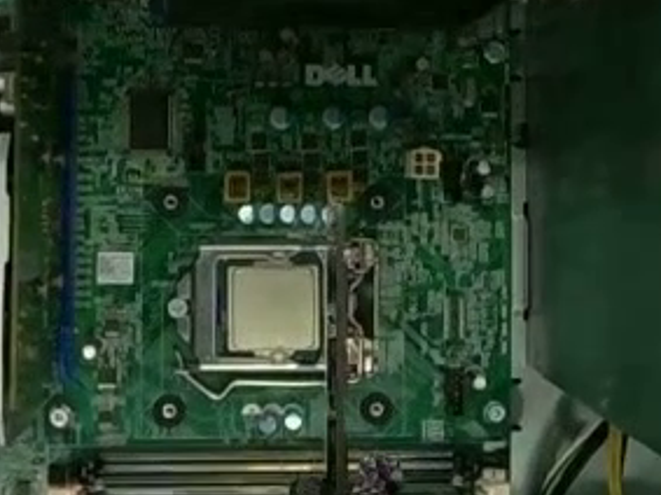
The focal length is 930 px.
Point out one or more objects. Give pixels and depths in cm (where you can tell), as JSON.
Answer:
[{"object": "processor", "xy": [265, 302], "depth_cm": 33.4}, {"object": "ram", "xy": [332, 377]}]

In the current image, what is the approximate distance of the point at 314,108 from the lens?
13.25 inches

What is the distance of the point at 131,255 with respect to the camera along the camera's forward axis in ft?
1.094

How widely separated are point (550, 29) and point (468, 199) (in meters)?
0.068

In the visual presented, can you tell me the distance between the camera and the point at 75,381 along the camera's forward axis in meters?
0.334

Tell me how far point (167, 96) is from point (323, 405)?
125mm

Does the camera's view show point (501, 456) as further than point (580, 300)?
Yes

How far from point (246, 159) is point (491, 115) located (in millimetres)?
92

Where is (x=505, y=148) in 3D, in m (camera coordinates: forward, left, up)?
(0.345, -0.064, 0.037)

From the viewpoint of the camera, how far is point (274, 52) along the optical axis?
331 mm

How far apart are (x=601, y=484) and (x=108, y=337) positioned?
0.194m

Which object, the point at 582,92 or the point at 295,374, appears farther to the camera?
the point at 295,374

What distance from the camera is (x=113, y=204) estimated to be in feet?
1.088

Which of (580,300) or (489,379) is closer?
(580,300)

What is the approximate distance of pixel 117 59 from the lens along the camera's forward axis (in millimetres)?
328

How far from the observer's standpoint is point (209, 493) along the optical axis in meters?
0.340

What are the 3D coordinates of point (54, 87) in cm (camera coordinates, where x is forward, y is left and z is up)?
(29.6, 9.0, 5.2)

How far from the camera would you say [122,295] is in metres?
0.334
